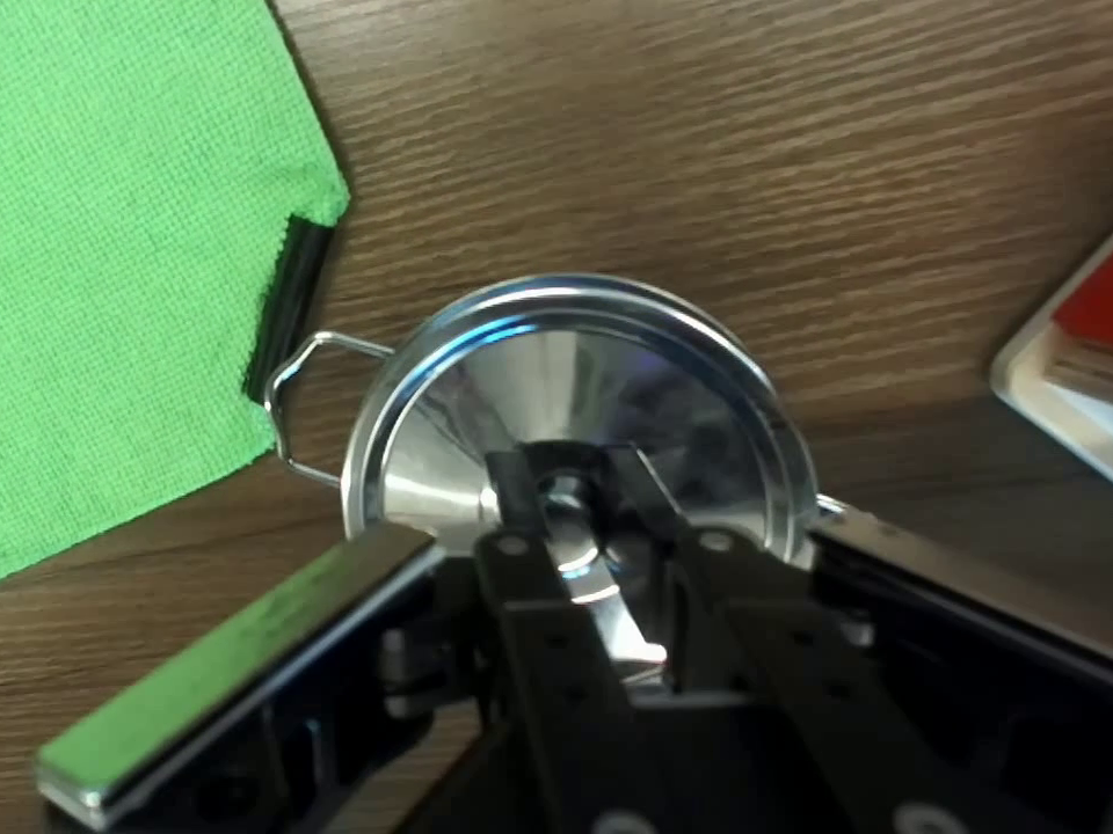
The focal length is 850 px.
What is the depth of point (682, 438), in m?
0.18
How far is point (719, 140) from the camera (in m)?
0.20
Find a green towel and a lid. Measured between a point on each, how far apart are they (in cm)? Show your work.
Green towel: pixel (7, 177), depth ≈ 22.9 cm
Lid: pixel (564, 357), depth ≈ 18.2 cm
Gap across the image ≈ 15.2 cm
Depth gap = 22.9 − 18.2 = 4.7 cm
Distance = √(gap across the image² + depth gap²) = √(15.2² + 4.7²) = 15.9 cm
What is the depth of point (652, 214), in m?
0.20
